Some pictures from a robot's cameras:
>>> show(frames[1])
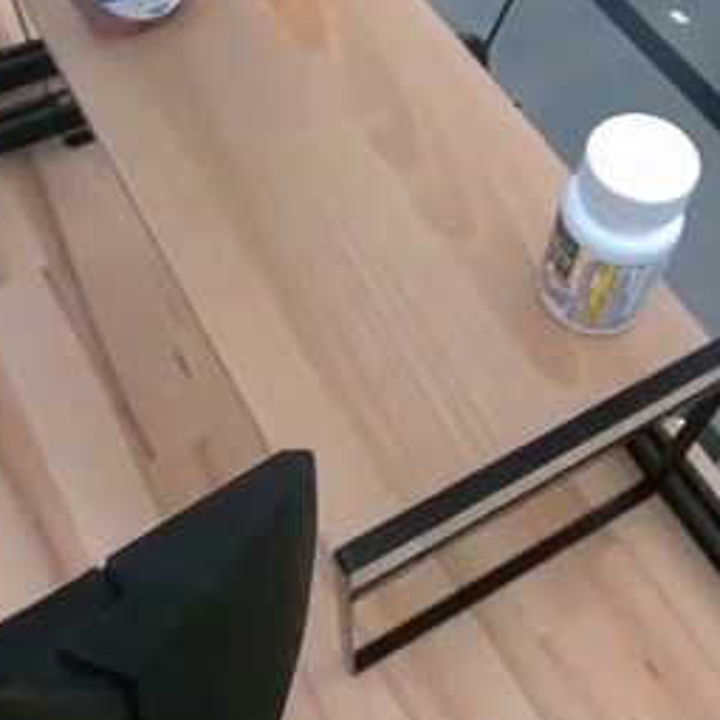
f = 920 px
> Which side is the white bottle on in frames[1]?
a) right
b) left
a
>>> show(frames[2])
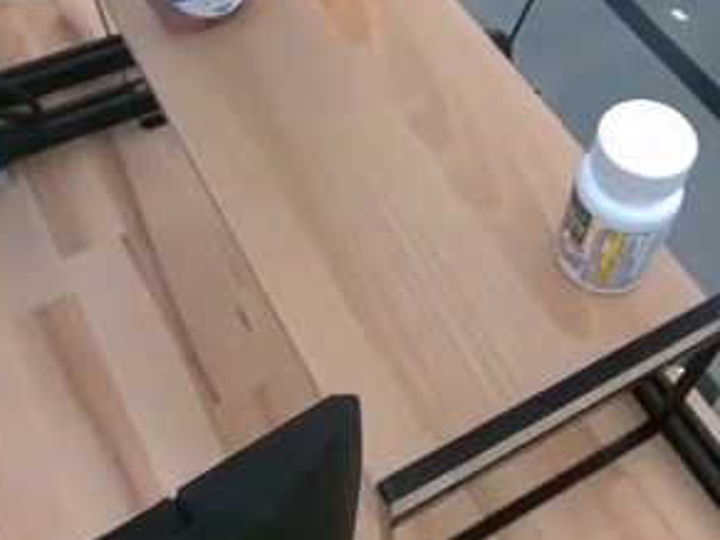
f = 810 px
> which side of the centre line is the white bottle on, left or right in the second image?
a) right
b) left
a
